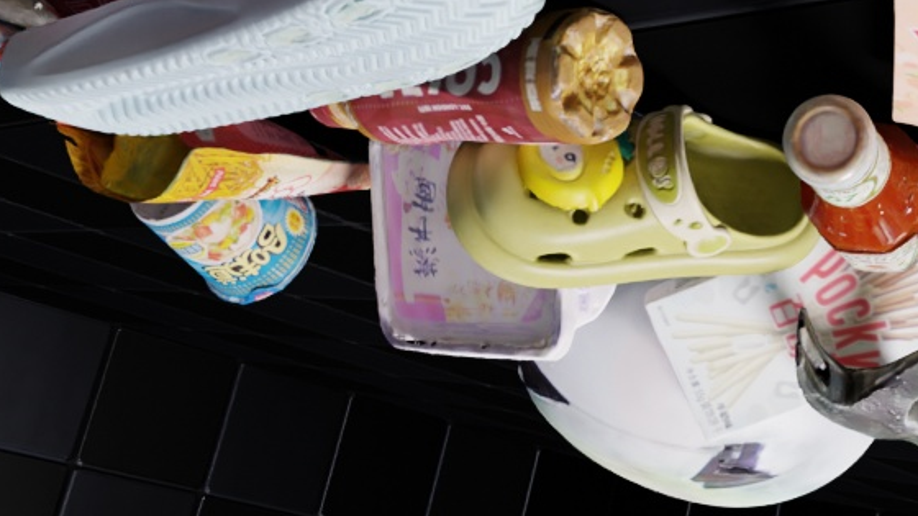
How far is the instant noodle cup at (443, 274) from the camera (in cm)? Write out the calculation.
Edge pixels: (376, 285), (616, 286)
Physical size across the view ≈ 13.2 cm
Size in pixels = √((616 - 376)² + (286 - 285)²) = 240 px
Focal length ≈ 1500 px
Depth = focal length · physical size / size in pixels = 1500 · 13.2 / 240 = 82.5 cm
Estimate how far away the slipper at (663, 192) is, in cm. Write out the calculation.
Edge pixels: (446, 211), (800, 185)
Physical size across the view ≈ 16.8 cm
Size in pixels = √((800 - 446)² + (211 - 185)²) = 355 px
Depth = focal length · physical size / size in pixels = 1500 · 16.8 / 355 = 71.0 cm
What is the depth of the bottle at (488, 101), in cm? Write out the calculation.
Edge pixels: (309, 111), (635, 109)
Physical size across the view ≈ 14.7 cm
Size in pixels = √((635 - 309)² + (111 - 109)²) = 326 px
Depth = focal length · physical size / size in pixels = 1500 · 14.7 / 326 = 67.6 cm
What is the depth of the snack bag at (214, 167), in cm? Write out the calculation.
Edge pixels: (69, 161), (368, 189)
Physical size across the view ≈ 17.9 cm
Size in pixels = √((368 - 69)² + (189 - 161)²) = 300 px
Depth = focal length · physical size / size in pixels = 1500 · 17.9 / 300 = 89.5 cm
